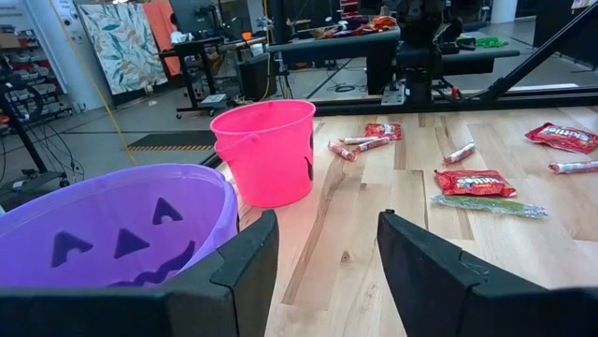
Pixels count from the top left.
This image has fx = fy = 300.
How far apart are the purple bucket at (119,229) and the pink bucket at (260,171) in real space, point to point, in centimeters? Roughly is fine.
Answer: 17
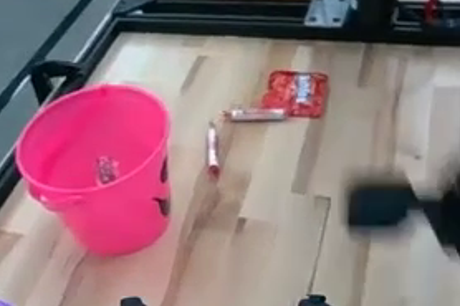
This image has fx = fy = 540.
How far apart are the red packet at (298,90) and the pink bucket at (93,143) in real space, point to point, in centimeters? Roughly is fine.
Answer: 27
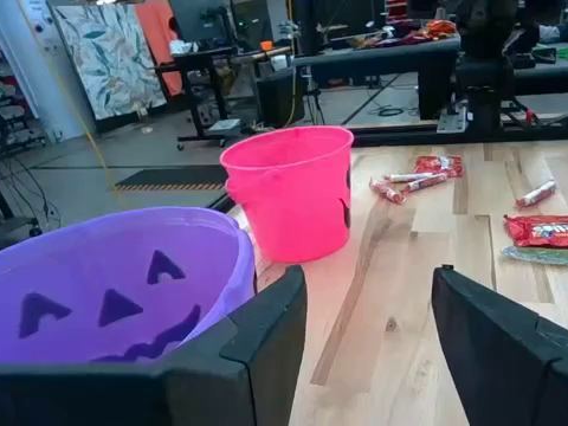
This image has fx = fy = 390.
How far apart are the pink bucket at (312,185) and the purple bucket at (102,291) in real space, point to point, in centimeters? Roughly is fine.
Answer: 19
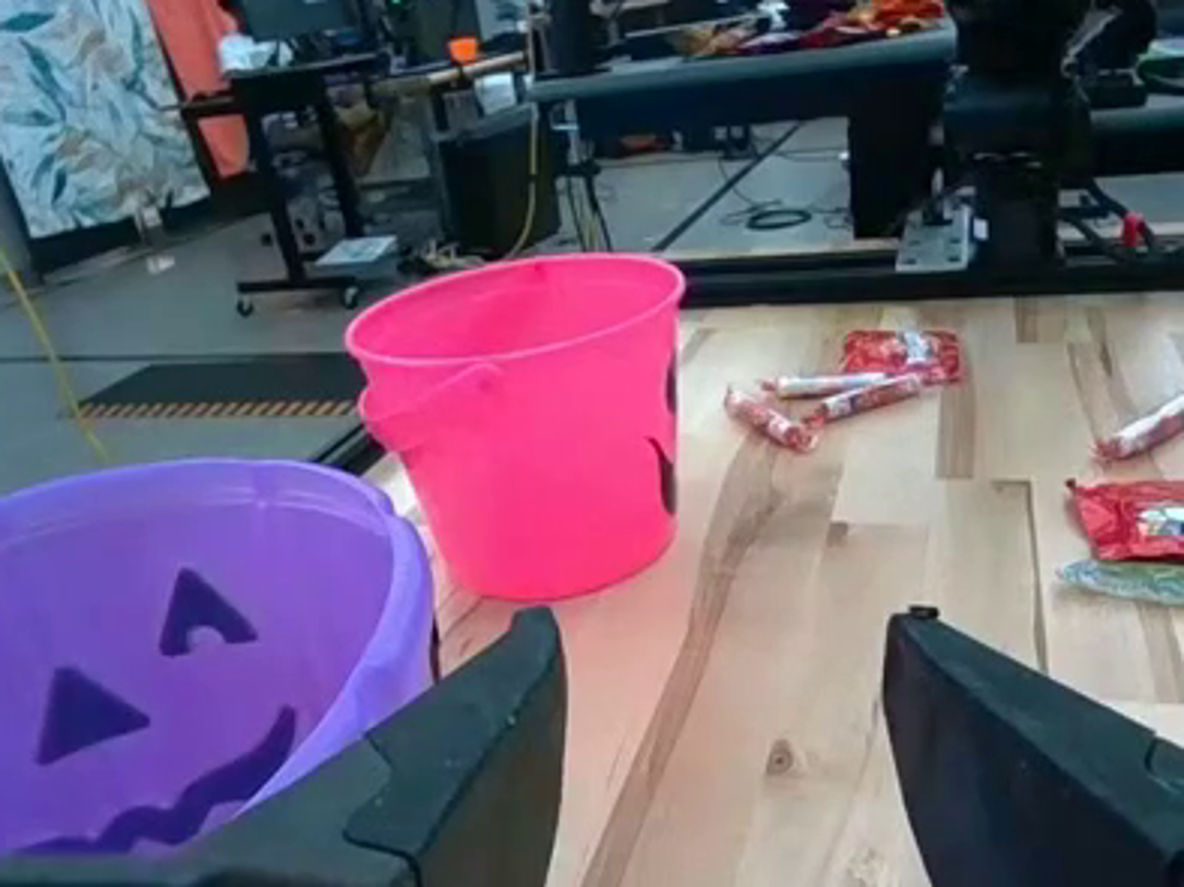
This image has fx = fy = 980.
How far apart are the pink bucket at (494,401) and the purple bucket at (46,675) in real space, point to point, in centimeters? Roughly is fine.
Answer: 17
